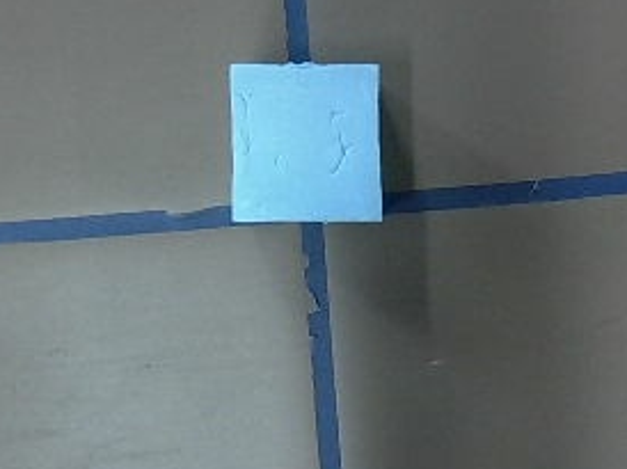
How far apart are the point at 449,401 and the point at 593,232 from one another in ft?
0.329

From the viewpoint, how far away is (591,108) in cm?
47.0

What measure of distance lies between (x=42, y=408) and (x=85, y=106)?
0.137 m

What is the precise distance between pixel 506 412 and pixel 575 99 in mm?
144

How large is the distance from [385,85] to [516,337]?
127mm

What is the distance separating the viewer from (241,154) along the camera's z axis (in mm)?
415

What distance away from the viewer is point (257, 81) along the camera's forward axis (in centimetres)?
41.6

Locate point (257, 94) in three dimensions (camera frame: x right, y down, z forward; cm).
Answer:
(-2.2, -5.4, 41.6)

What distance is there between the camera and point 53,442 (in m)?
0.483

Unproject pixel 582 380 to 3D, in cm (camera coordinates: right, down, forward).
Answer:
(12.3, 6.7, 47.7)

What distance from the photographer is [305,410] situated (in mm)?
480

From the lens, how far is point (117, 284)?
479 millimetres

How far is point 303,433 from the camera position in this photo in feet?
1.578

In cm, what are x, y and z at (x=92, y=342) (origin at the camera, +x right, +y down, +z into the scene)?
(-9.9, 4.9, 48.0)

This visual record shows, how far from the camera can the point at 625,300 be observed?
1.557 ft

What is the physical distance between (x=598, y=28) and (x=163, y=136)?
7.77 inches

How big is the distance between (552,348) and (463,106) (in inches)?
4.59

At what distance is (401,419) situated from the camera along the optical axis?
480 millimetres
